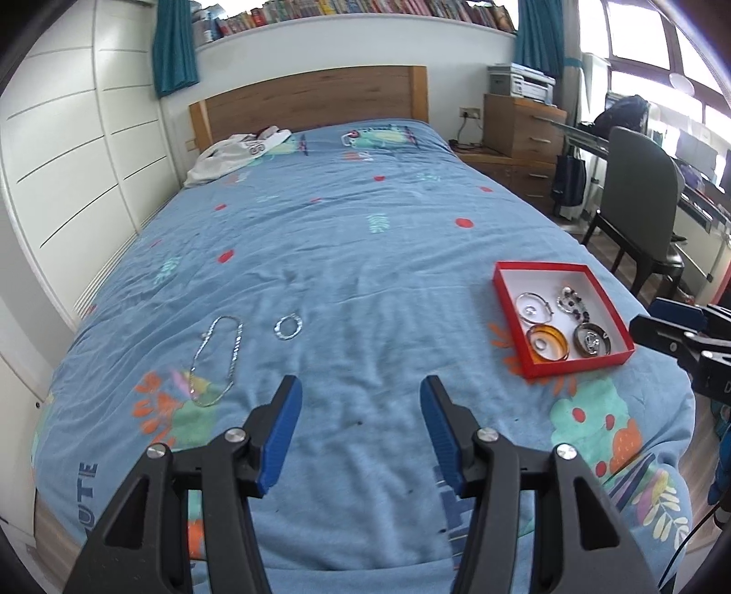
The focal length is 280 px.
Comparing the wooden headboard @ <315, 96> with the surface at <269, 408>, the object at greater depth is the wooden headboard @ <315, 96>.
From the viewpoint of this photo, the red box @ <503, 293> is 40 centimetres away.
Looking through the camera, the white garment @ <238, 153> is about 120 centimetres away.
